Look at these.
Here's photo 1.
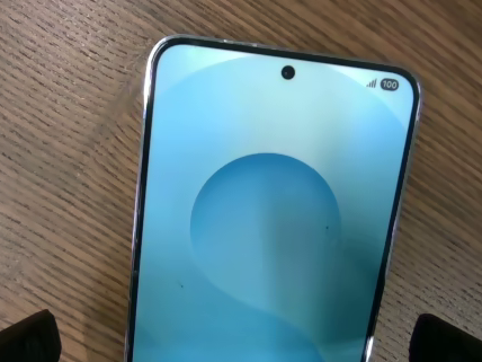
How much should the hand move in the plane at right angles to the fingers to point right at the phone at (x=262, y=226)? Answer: right 1 centimeter and up 2 centimeters
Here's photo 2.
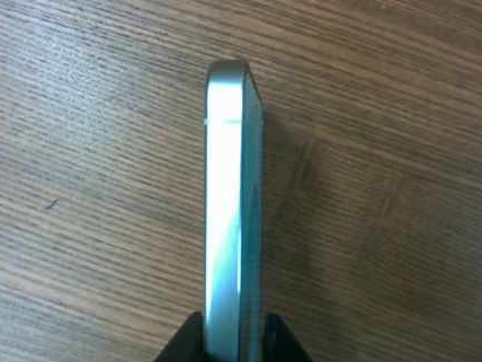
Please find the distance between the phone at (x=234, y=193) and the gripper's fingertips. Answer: 4 centimeters
